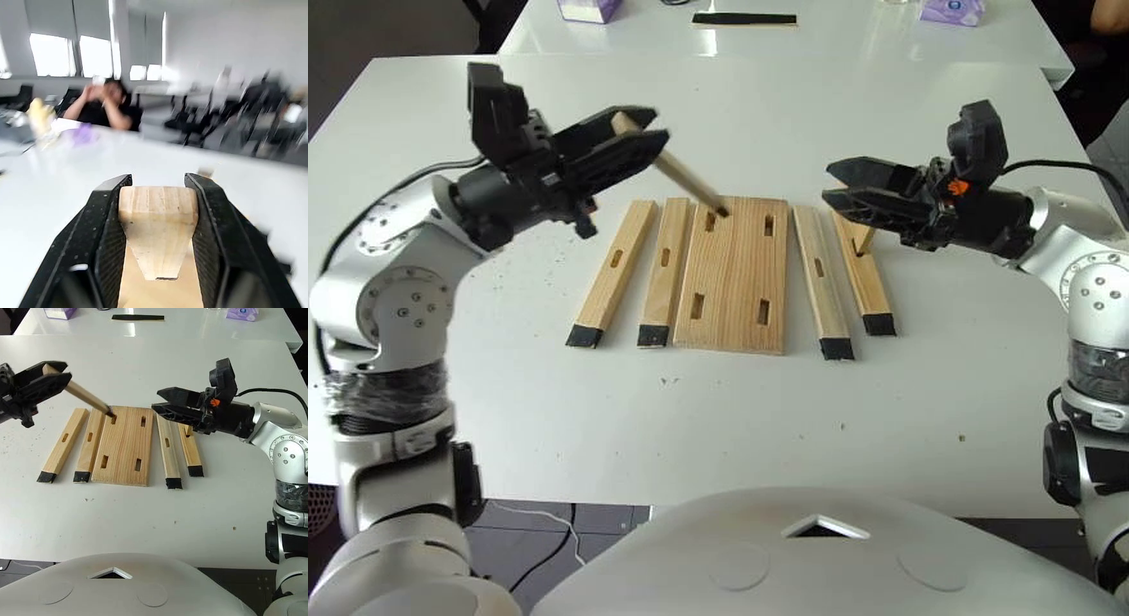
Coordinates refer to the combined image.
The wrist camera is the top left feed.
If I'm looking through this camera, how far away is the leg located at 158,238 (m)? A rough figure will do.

about 0.08 metres

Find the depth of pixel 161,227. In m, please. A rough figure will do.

about 0.08 metres

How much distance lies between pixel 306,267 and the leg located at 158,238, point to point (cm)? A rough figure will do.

about 35 centimetres

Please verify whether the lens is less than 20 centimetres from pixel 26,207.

no

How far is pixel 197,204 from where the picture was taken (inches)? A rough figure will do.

about 3 inches

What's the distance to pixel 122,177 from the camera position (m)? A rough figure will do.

about 0.09 metres

